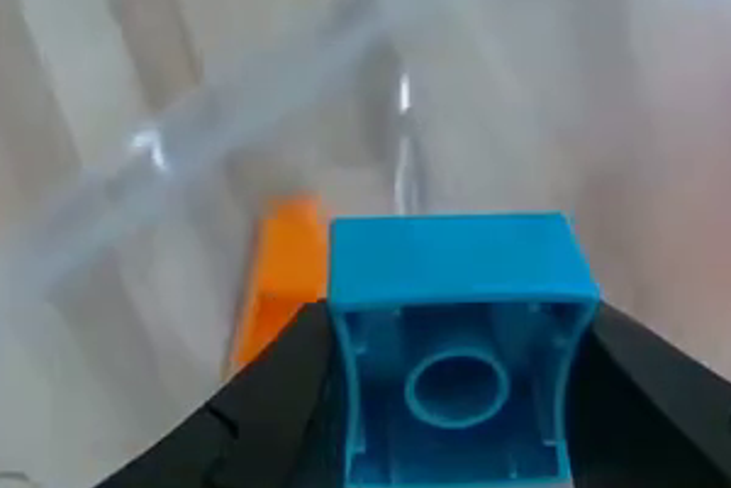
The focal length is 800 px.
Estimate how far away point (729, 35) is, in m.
0.35
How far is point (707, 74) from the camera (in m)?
0.35
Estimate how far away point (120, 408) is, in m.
0.33
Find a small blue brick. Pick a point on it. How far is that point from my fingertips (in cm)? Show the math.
Where the fingertips would meet: at (469, 345), depth ≈ 10.9 cm
Small blue brick: at (461, 289), depth ≈ 9.1 cm
Forward = object depth − fingertip depth = 9.1 − 10.9 = -1.8 cm
Right of the fingertips ≈ -0.3 cm
Down from the fingertips ≈ -0.9 cm
Straight-line distance = √(forward² + right² + down²) = √((-1.8)² + (-0.3)² + (-0.9)²) = 2.0 cm
